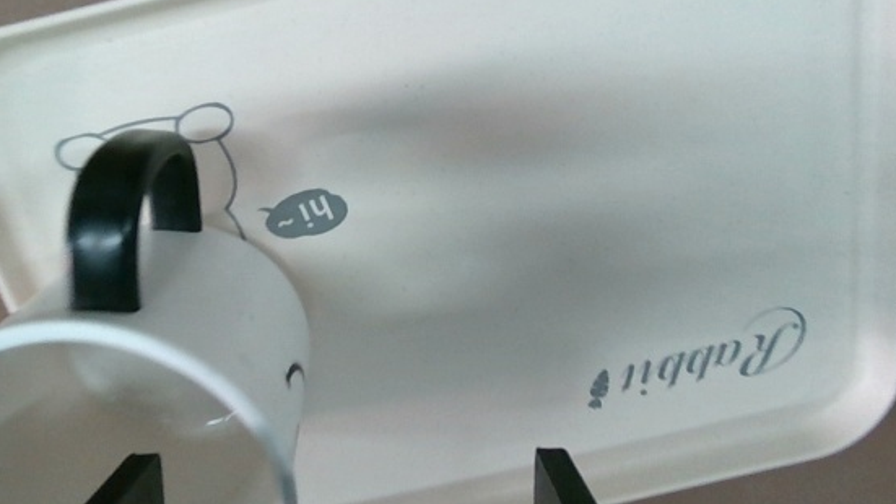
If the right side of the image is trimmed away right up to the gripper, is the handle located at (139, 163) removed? no
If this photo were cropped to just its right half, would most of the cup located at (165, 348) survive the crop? no
